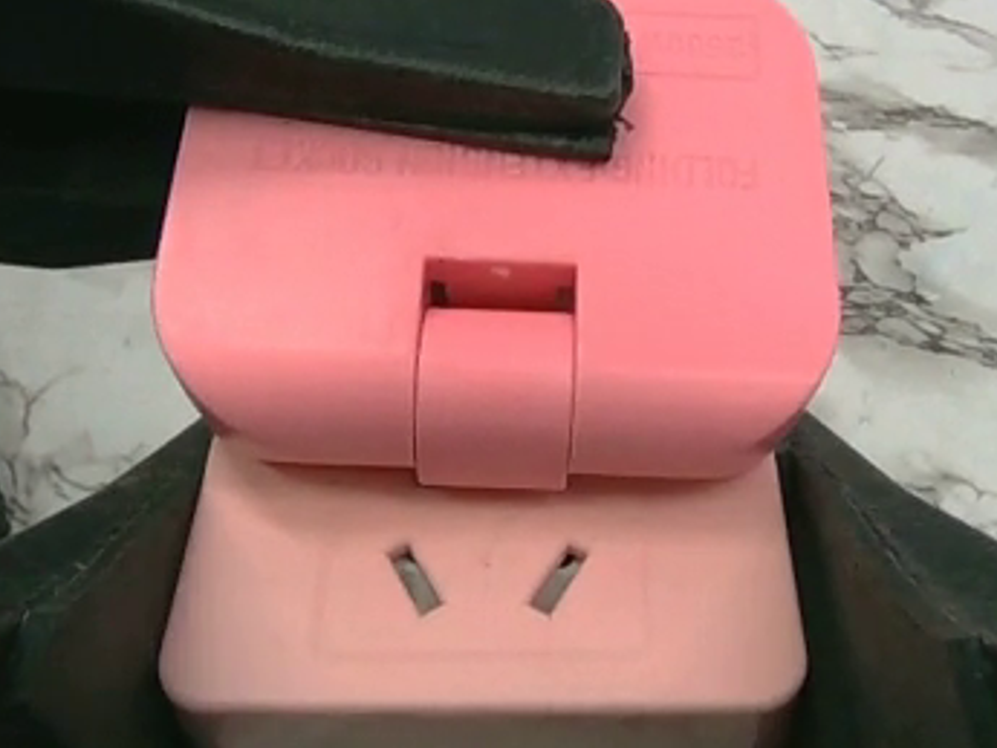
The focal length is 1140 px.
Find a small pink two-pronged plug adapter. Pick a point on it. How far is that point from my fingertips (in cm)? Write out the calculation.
Where the fingertips would meet: pixel (519, 431), depth ≈ 14.9 cm
Small pink two-pronged plug adapter: pixel (486, 651), depth ≈ 10.1 cm
Ahead = object depth − fingertip depth = 10.1 − 14.9 = -4.8 cm
Right of the fingertips ≈ -0.1 cm
Down from the fingertips ≈ 1.3 cm
Total distance = √(ahead² + right² + down²) = √((-4.8)² + (-0.1)² + 1.3²) = 5.0 cm
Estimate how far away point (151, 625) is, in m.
0.079
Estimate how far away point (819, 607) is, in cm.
8.1
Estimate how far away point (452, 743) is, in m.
0.103
